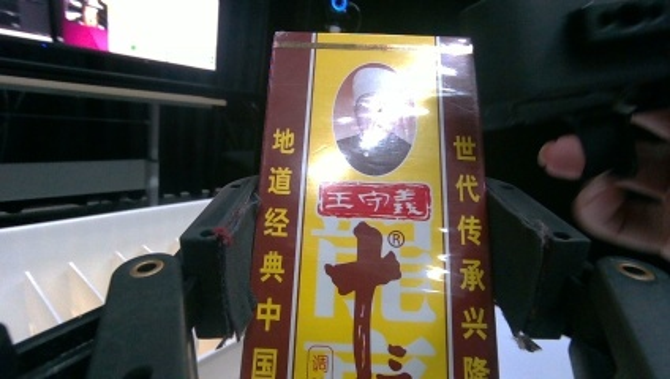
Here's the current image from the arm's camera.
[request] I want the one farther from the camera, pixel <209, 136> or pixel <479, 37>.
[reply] Pixel <209, 136>.
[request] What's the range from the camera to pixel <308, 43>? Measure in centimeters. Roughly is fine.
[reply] 9 centimetres.
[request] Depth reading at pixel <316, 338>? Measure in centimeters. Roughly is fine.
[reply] 7 centimetres.
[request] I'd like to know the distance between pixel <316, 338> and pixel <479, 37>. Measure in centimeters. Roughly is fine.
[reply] 8 centimetres.
